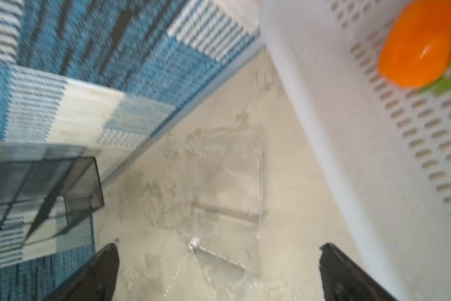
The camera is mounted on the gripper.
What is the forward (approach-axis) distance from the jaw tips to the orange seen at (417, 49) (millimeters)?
94 mm.
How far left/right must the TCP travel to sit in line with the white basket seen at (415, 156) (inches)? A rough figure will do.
7 in right.
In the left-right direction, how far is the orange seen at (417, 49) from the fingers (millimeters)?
137 mm right.
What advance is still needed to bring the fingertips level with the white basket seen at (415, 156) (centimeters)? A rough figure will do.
10 cm.
